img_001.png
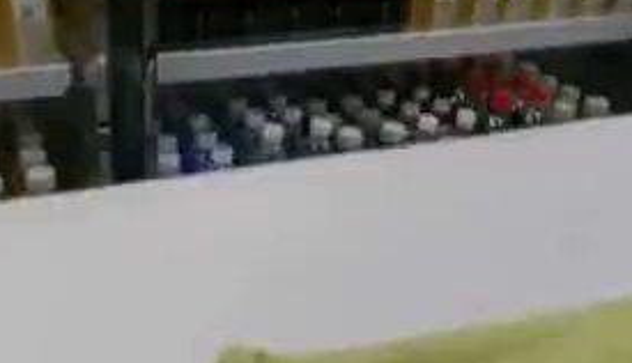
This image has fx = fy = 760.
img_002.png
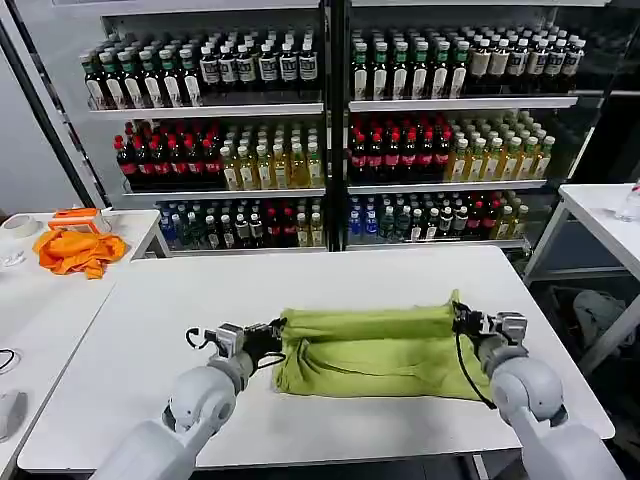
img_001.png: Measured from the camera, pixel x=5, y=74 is 89 centimeters away.
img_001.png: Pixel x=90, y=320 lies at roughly 36 centimeters from the camera.
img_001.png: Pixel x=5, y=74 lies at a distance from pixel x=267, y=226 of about 57 centimeters.
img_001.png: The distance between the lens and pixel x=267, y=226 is 47 centimeters.
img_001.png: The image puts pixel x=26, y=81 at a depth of 90 centimeters.
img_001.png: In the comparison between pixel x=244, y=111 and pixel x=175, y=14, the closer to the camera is pixel x=175, y=14.
